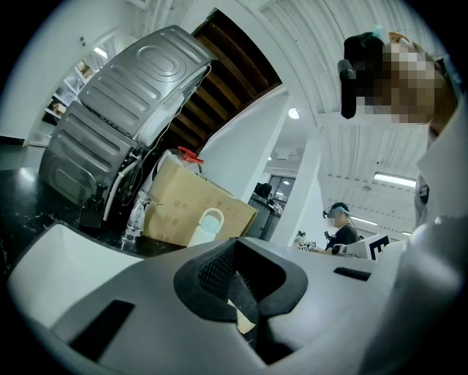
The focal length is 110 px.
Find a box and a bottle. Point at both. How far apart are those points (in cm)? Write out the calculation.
Box: pixel (184, 194), depth ≈ 41.2 cm
Bottle: pixel (208, 227), depth ≈ 41.3 cm
Offset across the image ≈ 16.0 cm
Depth offset = 41.3 - 41.2 = 0.1 cm
Straight-line distance = √(offset across the image² + depth offset²) = √(16.0² + 0.1²) = 16.0 cm
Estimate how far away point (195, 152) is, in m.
2.31
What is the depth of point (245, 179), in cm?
99.3
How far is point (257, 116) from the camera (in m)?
1.44
